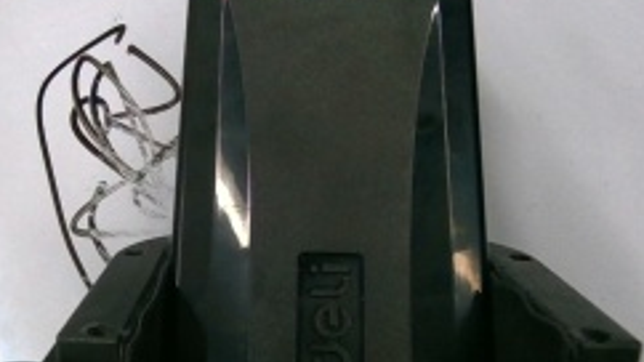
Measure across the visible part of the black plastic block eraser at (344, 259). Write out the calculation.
Physical size: about 4.1 cm
Opposite edges: (176, 259), (483, 259)
Size in the image = 483 - 176 = 307 px
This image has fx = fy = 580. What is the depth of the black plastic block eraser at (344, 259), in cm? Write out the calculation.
Distance from the camera = focal length * physical size / size in the image = 580 * 4.1 / 307 = 7.7 cm
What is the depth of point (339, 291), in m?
0.08
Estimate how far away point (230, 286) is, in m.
0.08
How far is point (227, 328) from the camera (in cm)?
7.6
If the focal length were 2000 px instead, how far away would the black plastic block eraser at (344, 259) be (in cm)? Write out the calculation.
Distance from the camera = focal length * physical size / size in the image = 2000 * 4.1 / 307 = 26.7 cm
